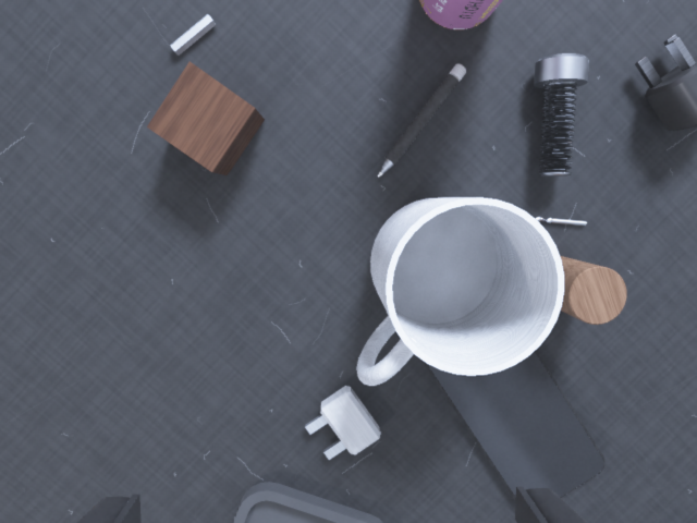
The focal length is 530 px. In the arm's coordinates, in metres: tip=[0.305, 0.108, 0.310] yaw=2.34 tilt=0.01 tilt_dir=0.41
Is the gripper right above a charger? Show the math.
Charger: at (673, 87)
Spot straight below the gripper: (330, 297)
Gap right in the picture ≈ 0.203 m
Gap up in the picture ≈ 0.129 m
Picture right, in the arm's axes = (cos(yaw), sin(yaw)) = (cos(2.34), sin(2.34)) = (-0.696, 0.718)
Picture up, in the arm's axes = (-sin(yaw), cos(yaw)) = (-0.718, -0.696)
Move = gap right × picture right + gap up × picture up = 0.203 × (-0.696, 0.718) + 0.129 × (-0.718, -0.696) = (-0.234, 0.056) m
New position = tip + move = (0.305, 0.108) + (-0.234, 0.056) = (0.071, 0.164) m
Length of the move = √((-0.234)² + 0.056²) = 0.241 m
Lined up (within 0.02 m)? 0.241 ≥ 0.02, so no
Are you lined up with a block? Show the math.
Block: at (206, 120)
Spot straight below the gripper: (330, 297)
Gap right in the picture ≈ -0.070 m
Gap up in the picture ≈ 0.109 m
Picture right, in the arm's axes = (cos(yaw), sin(yaw)) = (cos(2.34), sin(2.34)) = (-0.696, 0.718)
Picture up, in the arm's axes = (-sin(yaw), cos(yaw)) = (-0.718, -0.696)
Move = gap right × picture right + gap up × picture up = -0.070 × (-0.696, 0.718) + 0.109 × (-0.718, -0.696) = (-0.030, -0.126) m
New position = tip + move = (0.305, 0.108) + (-0.030, -0.126) = (0.275, -0.018) m
Length of the move = √((-0.030)² + (-0.126)²) = 0.130 m
Lined up (within 0.02 m)? 0.130 ≥ 0.02, so no
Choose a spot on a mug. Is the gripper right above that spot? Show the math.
Mug: at (462, 287)
Spot straight below the gripper: (330, 297)
Gap right in the picture ≈ 0.088 m
Gap up in the picture ≈ 0.007 m
Picture right, in the arm's axes = (cos(yaw), sin(yaw)) = (cos(2.34), sin(2.34)) = (-0.696, 0.718)
Picture up, in the arm's axes = (-sin(yaw), cos(yaw)) = (-0.718, -0.696)
Move = gap right × picture right + gap up × picture up = 0.088 × (-0.696, 0.718) + 0.007 × (-0.718, -0.696) = (-0.066, 0.058) m
New position = tip + move = (0.305, 0.108) + (-0.066, 0.058) = (0.239, 0.166) m
Length of the move = √((-0.066)² + 0.058²) = 0.088 m
Lined up (within 0.02 m)? 0.088 ≥ 0.02, so no
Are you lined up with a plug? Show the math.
Plug: at (345, 423)
Spot straight below the gripper: (330, 297)
Gap right in the picture ≈ 0.009 m
Gap up in the picture ≈ -0.083 m
Picture right, in the arm's axes = (cos(yaw), sin(yaw)) = (cos(2.34), sin(2.34)) = (-0.696, 0.718)
Picture up, in the arm's axes = (-sin(yaw), cos(yaw)) = (-0.718, -0.696)
Move = gap right × picture right + gap up × picture up = 0.009 × (-0.696, 0.718) + (-0.083) × (-0.718, -0.696) = (0.053, 0.064) m
New position = tip + move = (0.305, 0.108) + (0.053, 0.064) = (0.358, 0.172) m
Length of the move = √(0.053² + 0.064²) = 0.083 m
Lined up (within 0.02 m)? 0.083 ≥ 0.02, so no
